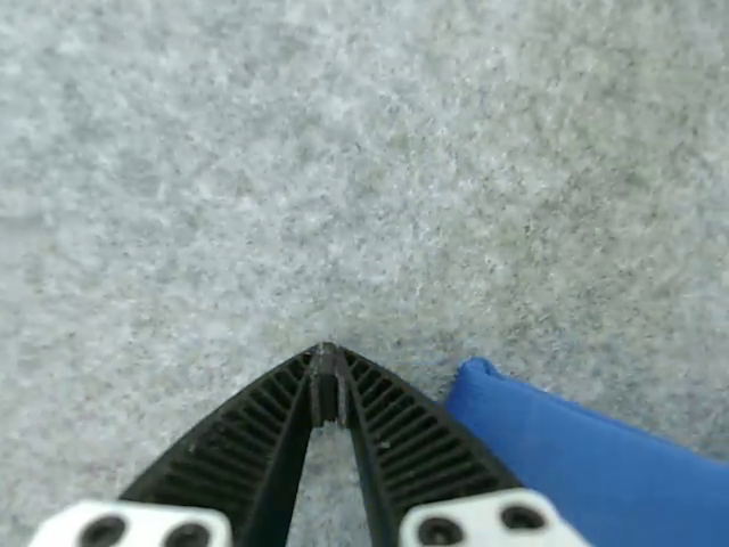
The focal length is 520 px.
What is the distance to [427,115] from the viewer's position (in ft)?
0.376

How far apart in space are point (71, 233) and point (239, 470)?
65 mm

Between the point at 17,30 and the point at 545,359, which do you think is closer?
the point at 17,30

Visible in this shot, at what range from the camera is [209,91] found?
111 millimetres

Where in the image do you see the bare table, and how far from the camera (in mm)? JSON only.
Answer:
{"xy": [342, 171], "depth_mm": 115}

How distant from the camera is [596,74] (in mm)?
116

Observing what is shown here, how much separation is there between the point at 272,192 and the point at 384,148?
27 millimetres

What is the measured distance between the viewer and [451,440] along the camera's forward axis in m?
0.091

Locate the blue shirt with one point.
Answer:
(571, 467)

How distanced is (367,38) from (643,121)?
6.6 centimetres

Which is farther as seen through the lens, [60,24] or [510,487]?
[60,24]

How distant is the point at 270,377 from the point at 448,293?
45 mm

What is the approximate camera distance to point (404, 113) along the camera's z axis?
114 mm

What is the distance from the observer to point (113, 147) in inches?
4.36

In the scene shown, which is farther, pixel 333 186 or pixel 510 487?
pixel 333 186

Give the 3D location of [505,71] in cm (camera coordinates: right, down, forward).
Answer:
(3.3, -4.3, 11.4)

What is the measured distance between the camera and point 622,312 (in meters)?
0.127

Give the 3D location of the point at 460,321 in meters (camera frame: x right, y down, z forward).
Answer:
(0.026, 0.013, 0.123)

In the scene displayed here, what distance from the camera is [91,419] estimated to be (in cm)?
12.0
